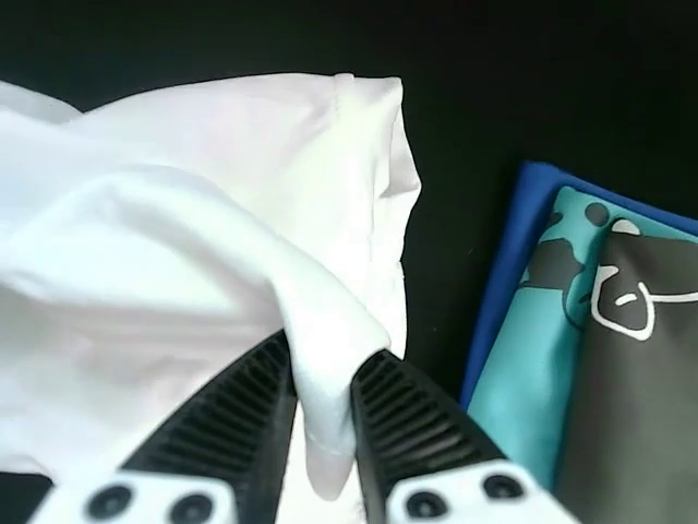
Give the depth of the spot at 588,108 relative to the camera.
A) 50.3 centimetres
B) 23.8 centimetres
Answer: B
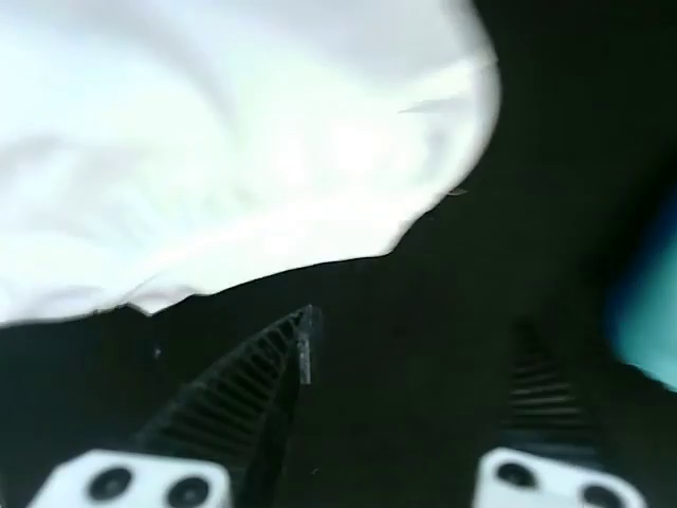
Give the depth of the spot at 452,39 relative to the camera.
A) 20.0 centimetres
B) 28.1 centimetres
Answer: A
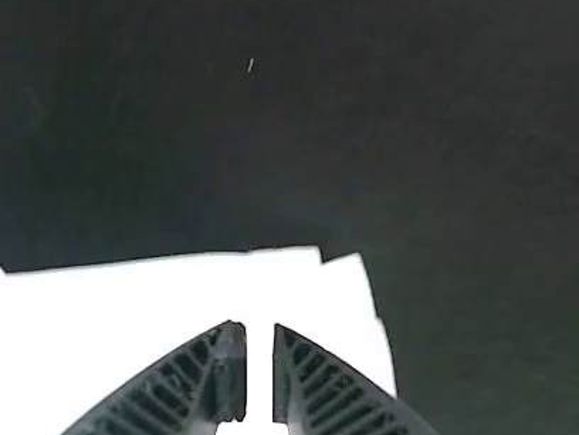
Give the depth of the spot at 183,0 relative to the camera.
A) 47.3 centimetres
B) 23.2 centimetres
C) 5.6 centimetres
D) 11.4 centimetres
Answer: B
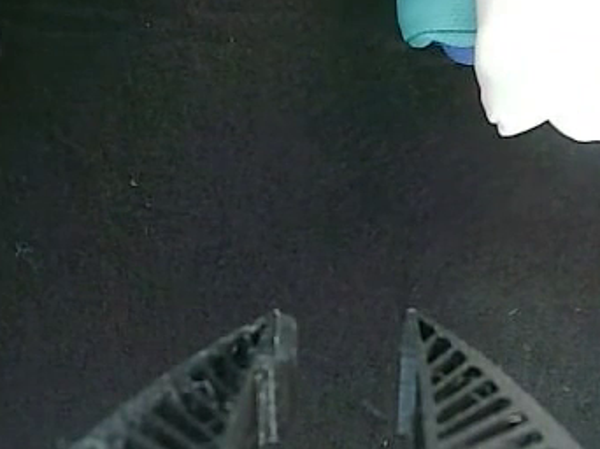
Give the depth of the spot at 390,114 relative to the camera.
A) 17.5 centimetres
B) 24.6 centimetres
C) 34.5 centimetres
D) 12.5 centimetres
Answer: B
